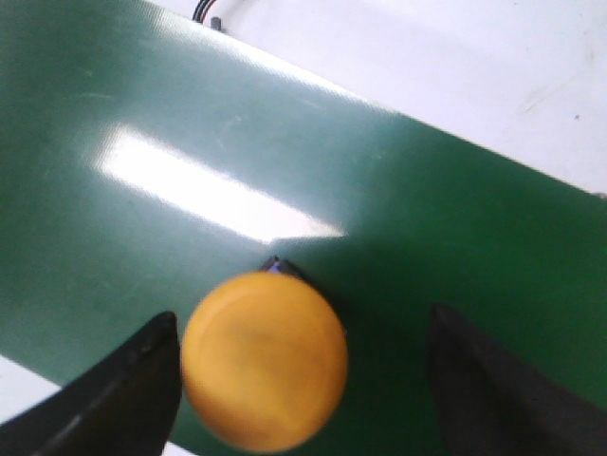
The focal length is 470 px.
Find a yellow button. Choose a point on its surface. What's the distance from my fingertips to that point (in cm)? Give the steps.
Where the fingertips would meet: at (312, 345), depth: about 11.7 cm
Yellow button: at (264, 351), depth: about 9.1 cm
Forward = object depth - fingertip depth = 9.1 - 11.7 = -2.6 cm
Right of the fingertips: about -1.0 cm
Down from the fingertips: about -0.6 cm
Straight-line distance = sqrt(forward^2 + right^2 + down^2) = sqrt((-2.6)^2 + (-1.0)^2 + (-0.6)^2) = 2.8 cm
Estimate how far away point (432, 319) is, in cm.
11.2
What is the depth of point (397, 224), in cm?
18.0
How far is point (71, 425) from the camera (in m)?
0.068
